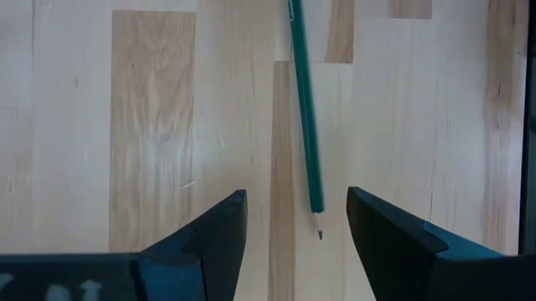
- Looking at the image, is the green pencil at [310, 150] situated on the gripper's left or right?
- Right
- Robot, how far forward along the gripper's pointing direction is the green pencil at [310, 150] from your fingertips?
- Around 4.5 centimetres
